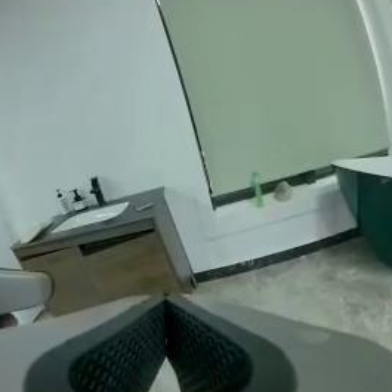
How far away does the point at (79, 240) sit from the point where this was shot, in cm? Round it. 94 cm
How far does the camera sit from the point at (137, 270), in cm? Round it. 98 cm
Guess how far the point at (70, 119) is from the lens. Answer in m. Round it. 1.24 m
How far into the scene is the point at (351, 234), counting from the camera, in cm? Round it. 156 cm
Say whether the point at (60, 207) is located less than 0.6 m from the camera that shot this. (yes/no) no
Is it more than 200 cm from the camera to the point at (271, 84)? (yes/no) no
